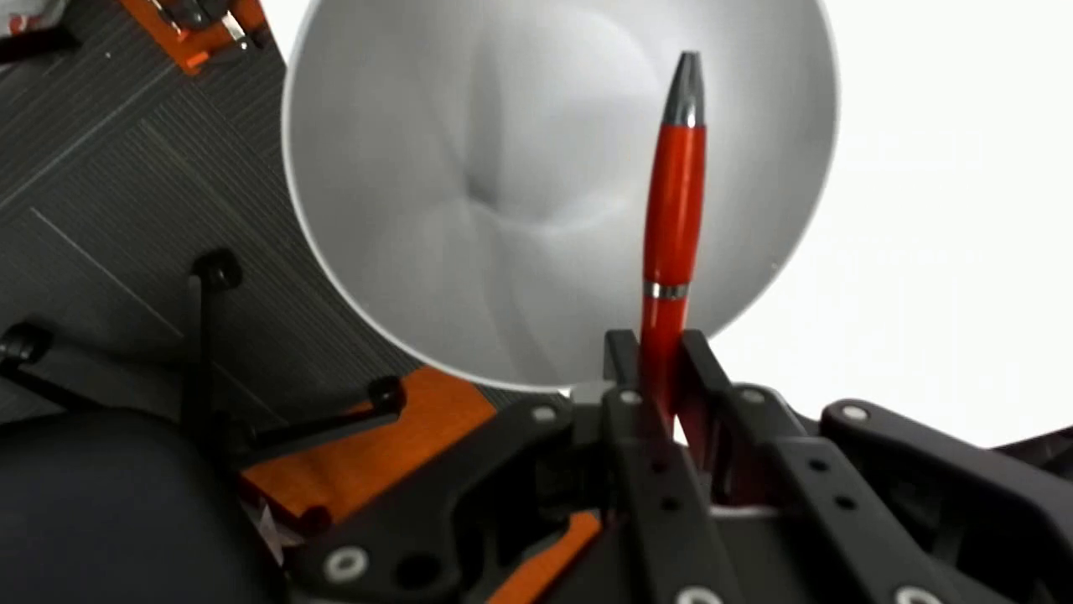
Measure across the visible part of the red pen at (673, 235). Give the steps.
Actual size ~ 1.2 cm
Edges: (645, 232), (697, 238)
Size in the image = sqrt((697 - 645)**2 + (238 - 232)**2) = 52 px
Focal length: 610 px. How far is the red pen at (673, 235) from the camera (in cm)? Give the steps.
Distance = focal length * actual size / size in the image = 610 * 1.2 / 52 = 14.1 cm
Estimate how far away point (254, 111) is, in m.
0.947
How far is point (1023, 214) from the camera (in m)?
0.290
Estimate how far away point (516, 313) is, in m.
0.253
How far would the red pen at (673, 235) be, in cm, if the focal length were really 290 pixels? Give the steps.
Distance = focal length * actual size / size in the image = 290 * 1.2 / 52 = 6.7 cm
